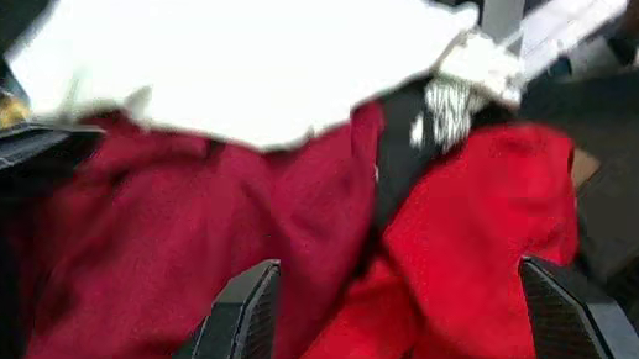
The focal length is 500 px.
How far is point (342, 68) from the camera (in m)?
0.26
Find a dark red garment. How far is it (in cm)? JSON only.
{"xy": [129, 253], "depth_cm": 20.4}
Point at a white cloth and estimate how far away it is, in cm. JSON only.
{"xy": [255, 62], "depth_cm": 26.1}
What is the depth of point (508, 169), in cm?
25.1
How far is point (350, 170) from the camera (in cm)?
22.0
